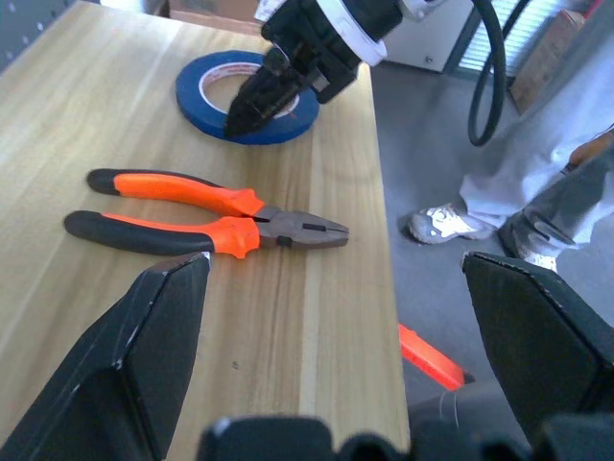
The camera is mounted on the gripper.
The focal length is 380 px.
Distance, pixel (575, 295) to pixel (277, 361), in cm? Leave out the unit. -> 14.7
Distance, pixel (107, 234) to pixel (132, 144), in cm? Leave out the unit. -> 9.0
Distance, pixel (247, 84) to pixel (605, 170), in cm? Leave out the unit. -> 102.2
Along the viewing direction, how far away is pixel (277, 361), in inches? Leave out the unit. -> 7.6
